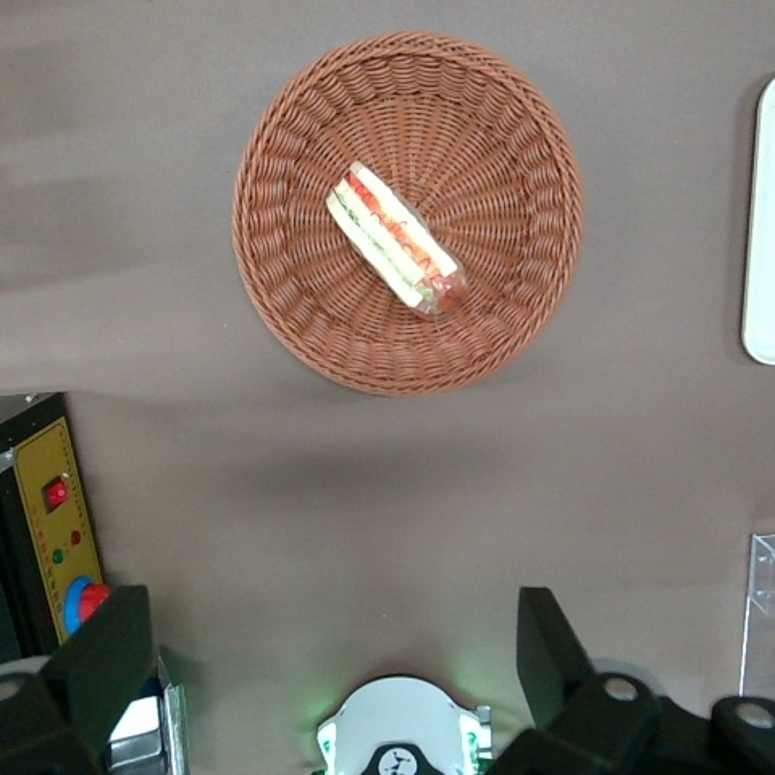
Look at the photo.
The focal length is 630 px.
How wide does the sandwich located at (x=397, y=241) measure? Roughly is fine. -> 5 centimeters.
